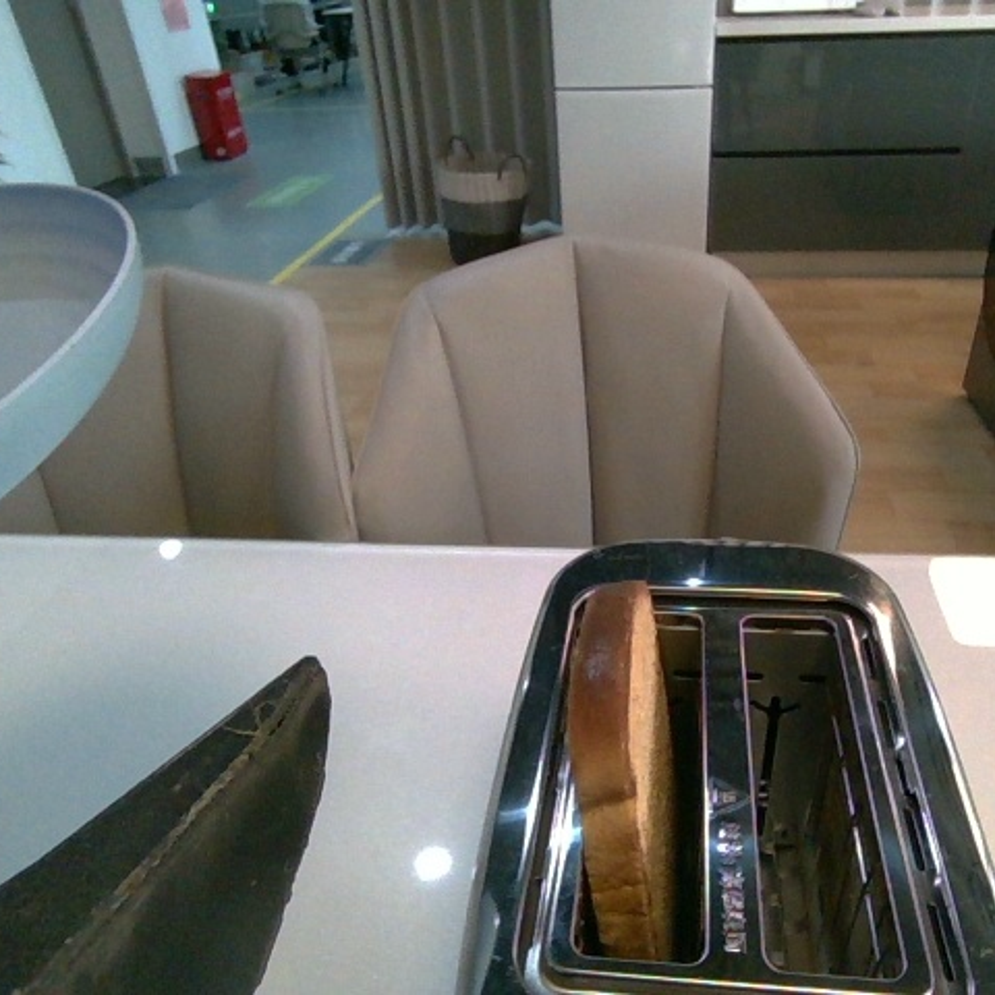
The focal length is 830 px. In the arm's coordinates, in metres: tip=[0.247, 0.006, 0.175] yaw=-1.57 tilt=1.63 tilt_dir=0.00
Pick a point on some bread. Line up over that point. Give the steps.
Bread: pixel (618, 768)
Where the gripper would land: below the picture
Error right in the picture ≈ -0.006 m
Error up in the picture ≈ 0.096 m
Picture right, in the arm's axes = (cos(yaw), sin(yaw)) = (cos(-1.57), sin(-1.57)) = (0.001, -1.000)
Picture up, in the arm's axes = (-sin(yaw), cos(yaw)) = (1.000, 0.001)
Move = error right × picture right + error up × picture up = -0.006 × (0.001, -1.000) + 0.096 × (1.000, 0.001) = (0.096, 0.006) m
Target = tip + move = (0.247, 0.006) + (0.096, 0.006) = (0.343, 0.012) m
Distance to move = √(0.096² + 0.006²) = 0.096 m
Already lined up (within 0.02 m)? 0.096 ≥ 0.02, so no
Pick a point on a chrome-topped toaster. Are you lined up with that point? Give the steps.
Chrome-topped toaster: pixel (527, 790)
Where the gripper would land: below the picture
Error right in the picture ≈ -0.036 m
Error up in the picture ≈ 0.117 m
Picture right, in the arm's axes = (cos(yaw), sin(yaw)) = (cos(-1.57), sin(-1.57)) = (0.001, -1.000)
Picture up, in the arm's axes = (-sin(yaw), cos(yaw)) = (1.000, 0.001)
Move = error right × picture right + error up × picture up = -0.036 × (0.001, -1.000) + 0.117 × (1.000, 0.001) = (0.117, 0.036) m
Target = tip + move = (0.247, 0.006) + (0.117, 0.036) = (0.364, 0.042) m
Distance to move = √(0.117² + 0.036²) = 0.122 m
Lined up (within 0.02 m)? 0.122 ≥ 0.02, so no
